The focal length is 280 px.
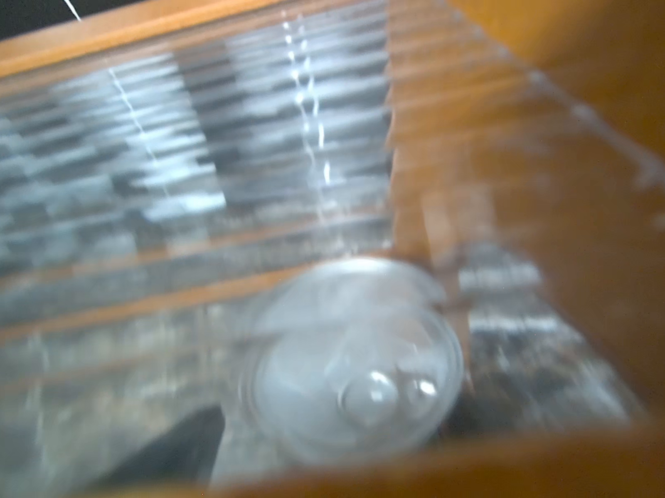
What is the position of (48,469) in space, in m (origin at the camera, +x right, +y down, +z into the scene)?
(-0.168, 0.122, 0.163)

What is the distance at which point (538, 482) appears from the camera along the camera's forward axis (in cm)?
5.9

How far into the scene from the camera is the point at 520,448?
13.3 cm

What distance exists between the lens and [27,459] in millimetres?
169

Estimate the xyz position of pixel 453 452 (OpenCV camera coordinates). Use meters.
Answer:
(0.059, 0.093, 0.133)

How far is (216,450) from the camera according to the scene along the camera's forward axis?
15.3 cm

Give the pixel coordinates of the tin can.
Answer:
(353, 366)

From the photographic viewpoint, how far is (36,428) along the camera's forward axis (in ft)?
0.587

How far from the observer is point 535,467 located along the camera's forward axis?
0.400 ft

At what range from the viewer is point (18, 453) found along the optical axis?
0.172 metres

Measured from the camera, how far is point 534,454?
12.8cm

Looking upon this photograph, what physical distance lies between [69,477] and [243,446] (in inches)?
4.12
